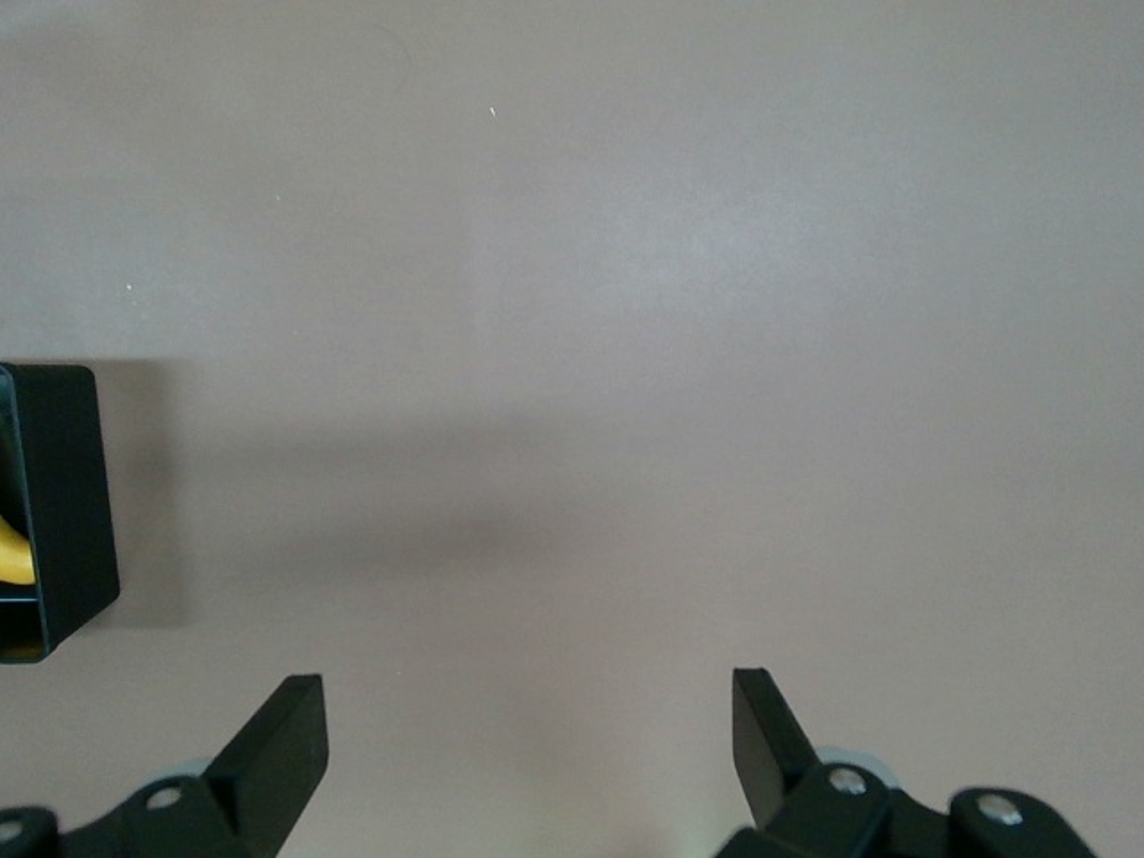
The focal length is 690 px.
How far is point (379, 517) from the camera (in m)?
0.633
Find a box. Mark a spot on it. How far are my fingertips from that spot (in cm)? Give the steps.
Where the fingertips would meet: at (530, 683), depth ≈ 16.4 cm
Box: at (63, 503), depth ≈ 56.4 cm
Forward = object depth − fingertip depth = 56.4 − 16.4 = 40.0 cm
Right of the fingertips ≈ -41.2 cm
Down from the fingertips ≈ -0.1 cm
Straight-line distance = √(forward² + right² + down²) = √(40.0² + (-41.2)² + (-0.1)²) = 57.4 cm
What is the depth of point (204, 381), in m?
0.615
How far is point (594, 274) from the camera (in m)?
0.594
